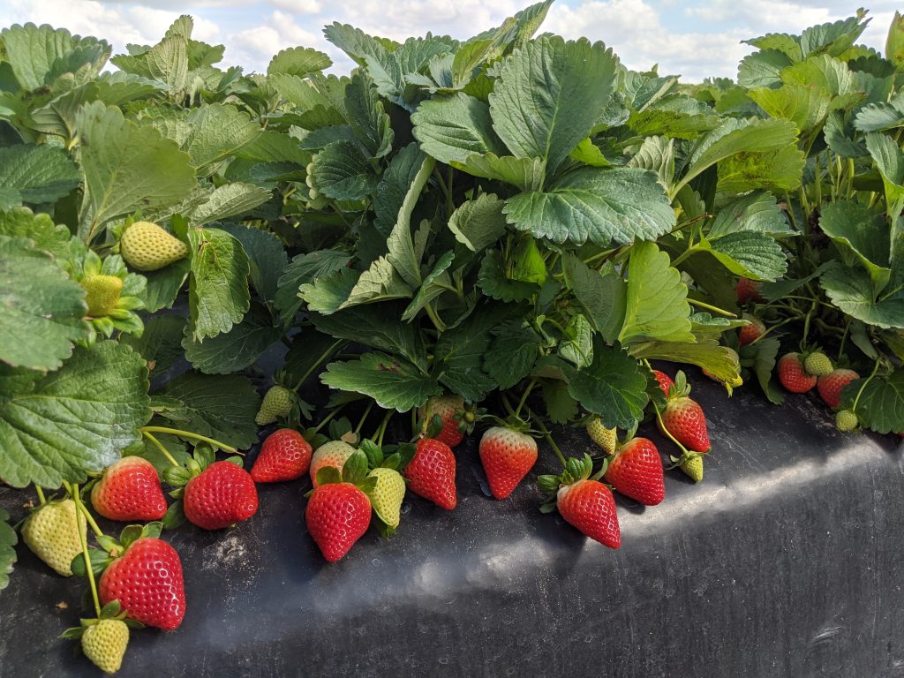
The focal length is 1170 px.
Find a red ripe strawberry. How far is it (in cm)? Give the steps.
Location: (146, 583)
Edges: (125, 549), (177, 628)
Span in the image = sqrt((177 - 125)^2 + (628 - 549)^2) = 95 px
Physical span ≈ 4.7 cm
Depth = focal length * physical span / span in the image = 1170 * 4.7 / 95 = 57.9 cm
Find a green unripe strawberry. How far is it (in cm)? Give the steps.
Location: (55, 534)
Edges: (53, 501), (58, 573)
Span in the image = sqrt((58 - 53)^2 + (573 - 501)^2) = 72 px
Physical span ≈ 3.7 cm
Depth = focal length * physical span / span in the image = 1170 * 3.7 / 72 = 60.1 cm
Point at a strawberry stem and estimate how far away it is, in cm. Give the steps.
Location: (85, 547)
Edges: (75, 485), (98, 617)
Span in the image = sqrt((98 - 75)^2 + (617 - 485)^2) = 134 px
Physical span ≈ 7.0 cm
Depth = focal length * physical span / span in the image = 1170 * 7.0 / 134 = 61.1 cm
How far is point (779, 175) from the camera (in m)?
0.73
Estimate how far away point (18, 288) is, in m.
0.52
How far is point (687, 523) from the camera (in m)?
0.71
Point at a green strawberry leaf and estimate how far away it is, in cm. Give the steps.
Location: (594, 207)
Edges: (503, 211), (670, 205)
Span in the image = sqrt((670 - 503)^2 + (211 - 205)^2) = 167 px
Physical span ≈ 8.8 cm
Depth = focal length * physical span / span in the image = 1170 * 8.8 / 167 = 61.7 cm
